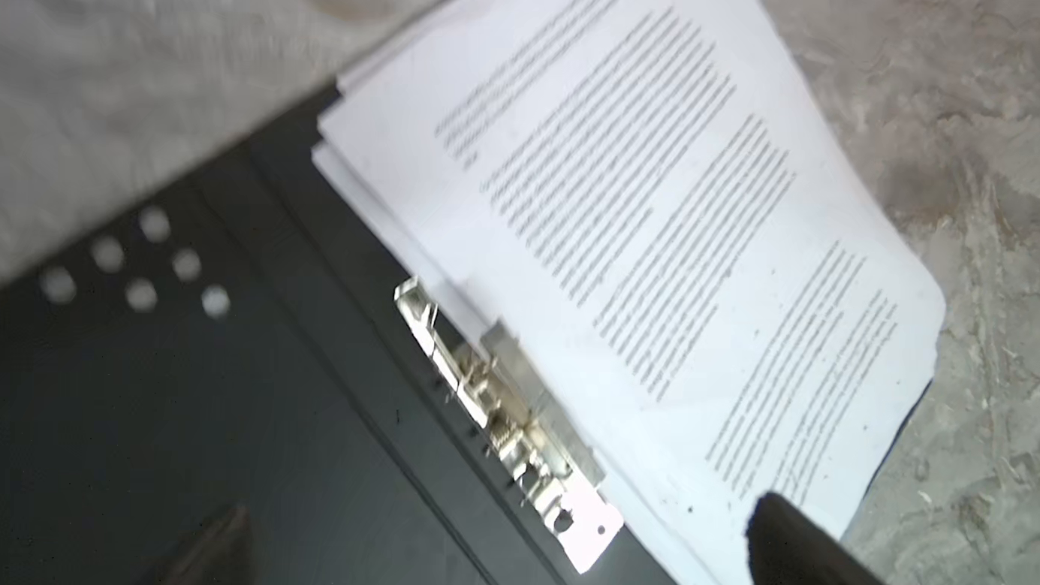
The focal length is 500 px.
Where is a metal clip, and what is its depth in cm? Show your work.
Location: (496, 386)
Edge pixels: (484, 434), (547, 391)
Size in the image = sqrt((547 - 484)^2 + (434 - 391)^2) = 76 px
Actual size ≈ 3.0 cm
Distance from the camera = focal length * actual size / size in the image = 500 * 3.0 / 76 = 19.7 cm
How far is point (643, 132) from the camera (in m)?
0.24
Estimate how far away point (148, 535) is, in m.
0.15
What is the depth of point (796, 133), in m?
0.28
